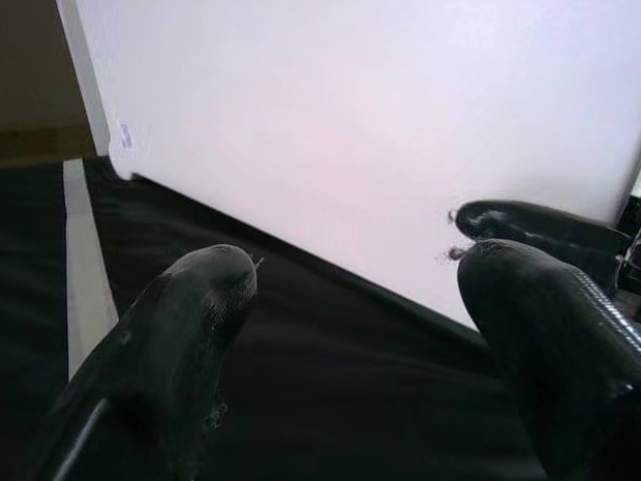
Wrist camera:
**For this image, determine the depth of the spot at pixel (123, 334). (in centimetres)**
6.3

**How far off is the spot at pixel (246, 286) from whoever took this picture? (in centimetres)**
9.1

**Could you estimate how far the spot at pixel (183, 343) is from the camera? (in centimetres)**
6.5

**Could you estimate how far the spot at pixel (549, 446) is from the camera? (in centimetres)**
6.9

